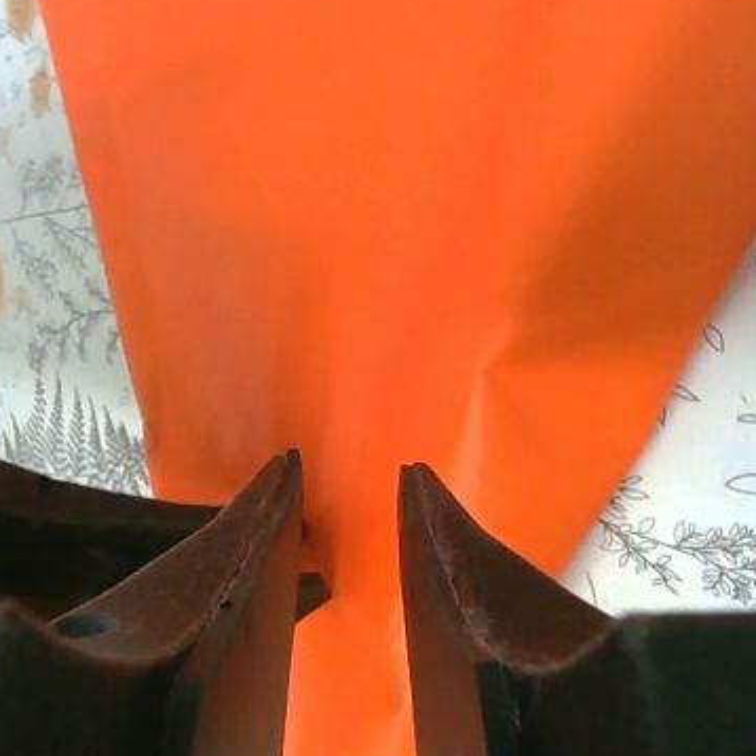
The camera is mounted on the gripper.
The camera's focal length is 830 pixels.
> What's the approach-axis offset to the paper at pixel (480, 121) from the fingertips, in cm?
9.3 centimeters
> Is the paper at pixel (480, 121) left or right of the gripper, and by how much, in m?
right by 0.031 meters
